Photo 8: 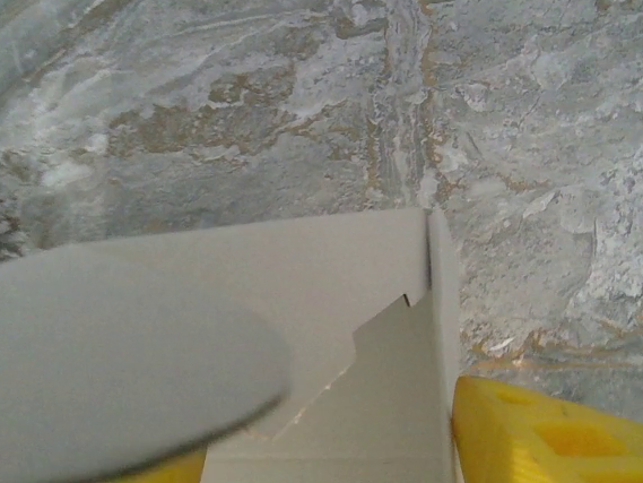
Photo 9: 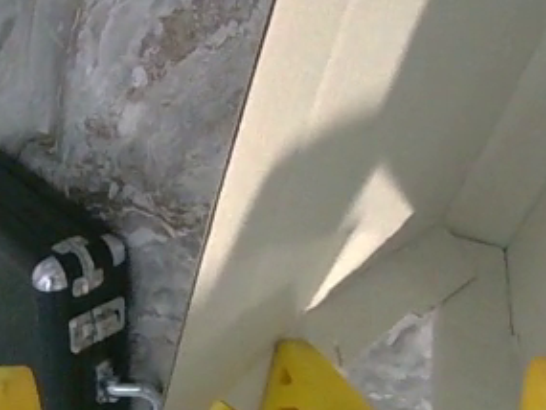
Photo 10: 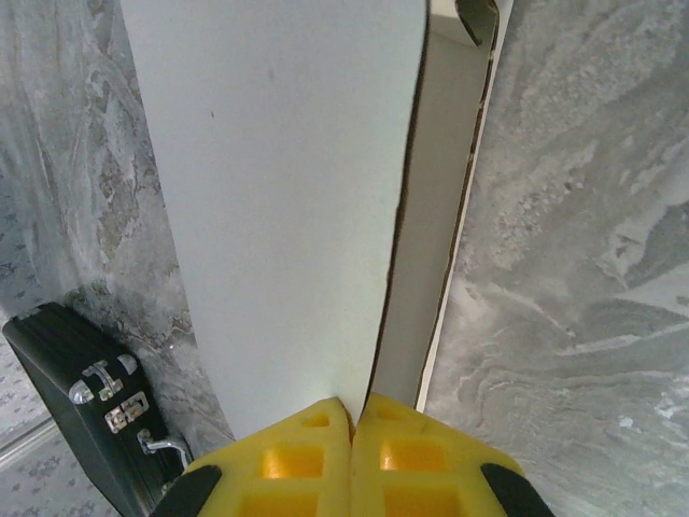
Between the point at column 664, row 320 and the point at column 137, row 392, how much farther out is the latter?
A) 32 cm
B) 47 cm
A
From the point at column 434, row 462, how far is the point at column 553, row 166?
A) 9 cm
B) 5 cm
A
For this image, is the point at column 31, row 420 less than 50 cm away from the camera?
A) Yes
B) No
B
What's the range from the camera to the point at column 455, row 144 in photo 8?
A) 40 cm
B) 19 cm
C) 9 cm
B
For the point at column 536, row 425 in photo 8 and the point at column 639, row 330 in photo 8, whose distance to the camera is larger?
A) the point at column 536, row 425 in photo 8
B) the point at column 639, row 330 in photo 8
B
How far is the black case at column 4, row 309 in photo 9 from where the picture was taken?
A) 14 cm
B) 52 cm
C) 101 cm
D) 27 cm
B
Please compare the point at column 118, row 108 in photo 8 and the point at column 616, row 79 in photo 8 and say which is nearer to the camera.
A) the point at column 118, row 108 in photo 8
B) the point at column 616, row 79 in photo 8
B
